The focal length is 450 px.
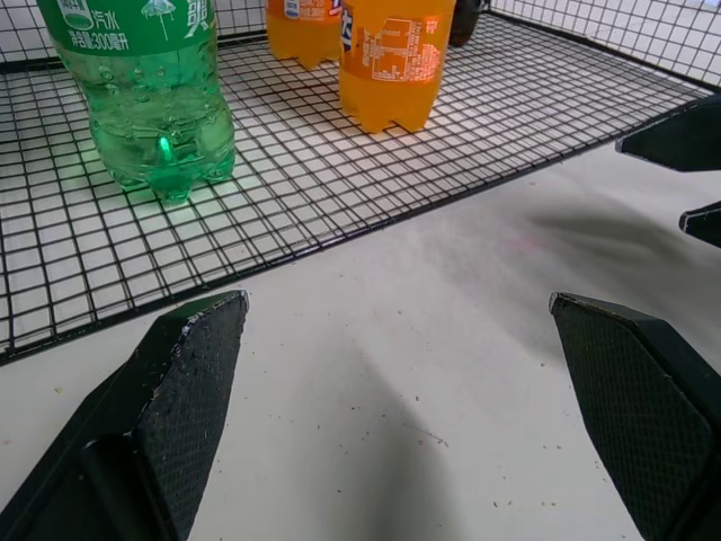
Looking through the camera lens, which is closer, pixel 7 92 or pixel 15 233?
pixel 15 233

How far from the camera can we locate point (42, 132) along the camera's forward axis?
0.826 feet

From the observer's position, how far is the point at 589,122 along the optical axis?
302 mm

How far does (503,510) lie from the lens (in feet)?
0.385

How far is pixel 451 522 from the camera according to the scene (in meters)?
0.115

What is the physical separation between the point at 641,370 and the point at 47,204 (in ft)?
0.778

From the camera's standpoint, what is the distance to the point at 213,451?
0.081 meters

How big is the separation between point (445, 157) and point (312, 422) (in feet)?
0.586

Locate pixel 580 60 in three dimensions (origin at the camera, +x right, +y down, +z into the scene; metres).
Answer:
(0.196, -0.190, 0.392)

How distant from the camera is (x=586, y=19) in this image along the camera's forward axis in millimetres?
440

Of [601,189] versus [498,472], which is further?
[601,189]

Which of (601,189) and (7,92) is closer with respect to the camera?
(601,189)

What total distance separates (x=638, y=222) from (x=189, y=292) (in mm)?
212

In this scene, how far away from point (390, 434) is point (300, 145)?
0.182 metres

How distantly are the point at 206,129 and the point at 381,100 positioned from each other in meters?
0.103

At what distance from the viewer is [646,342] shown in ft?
0.230

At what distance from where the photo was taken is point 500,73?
35.9 cm

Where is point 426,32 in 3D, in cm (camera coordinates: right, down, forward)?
(3.4, -12.6, 23.0)

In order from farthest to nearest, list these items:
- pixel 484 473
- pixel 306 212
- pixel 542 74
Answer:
pixel 542 74, pixel 306 212, pixel 484 473

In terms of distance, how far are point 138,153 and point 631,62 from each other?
420 millimetres

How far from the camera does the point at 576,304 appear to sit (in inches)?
3.67

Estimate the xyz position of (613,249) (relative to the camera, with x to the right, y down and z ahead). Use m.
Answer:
(0.116, -0.011, 0.203)

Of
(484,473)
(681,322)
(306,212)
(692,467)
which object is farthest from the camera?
(306,212)
